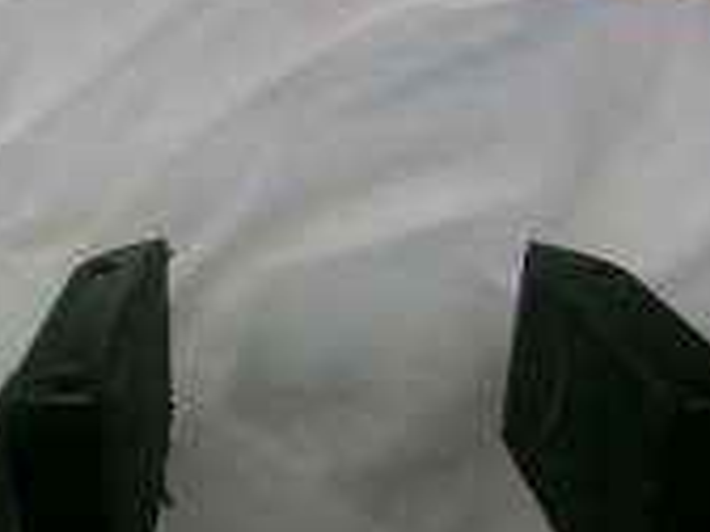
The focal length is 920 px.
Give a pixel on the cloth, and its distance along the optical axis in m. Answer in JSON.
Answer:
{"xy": [310, 116], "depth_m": 0.214}

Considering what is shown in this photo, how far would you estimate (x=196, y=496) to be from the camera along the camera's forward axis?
0.528 ft

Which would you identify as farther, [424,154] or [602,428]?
[424,154]

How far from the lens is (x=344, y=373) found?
0.565 ft

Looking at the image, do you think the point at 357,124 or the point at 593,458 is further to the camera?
the point at 357,124

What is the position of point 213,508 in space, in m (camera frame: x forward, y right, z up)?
(0.159, -0.025, -0.043)

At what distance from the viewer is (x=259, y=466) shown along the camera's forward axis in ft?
0.541

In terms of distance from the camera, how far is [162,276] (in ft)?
0.391

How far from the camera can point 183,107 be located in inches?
8.61

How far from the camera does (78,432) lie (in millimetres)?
74

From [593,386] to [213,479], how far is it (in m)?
0.090

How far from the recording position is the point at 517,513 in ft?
0.513

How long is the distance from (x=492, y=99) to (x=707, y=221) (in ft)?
0.176

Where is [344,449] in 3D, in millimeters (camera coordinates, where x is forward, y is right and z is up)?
(165, -2, -33)

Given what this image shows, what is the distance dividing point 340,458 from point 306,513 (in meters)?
0.012

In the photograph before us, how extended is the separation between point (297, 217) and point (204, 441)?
0.053 m

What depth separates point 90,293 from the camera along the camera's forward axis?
9.5cm

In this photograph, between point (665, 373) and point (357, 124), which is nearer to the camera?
point (665, 373)
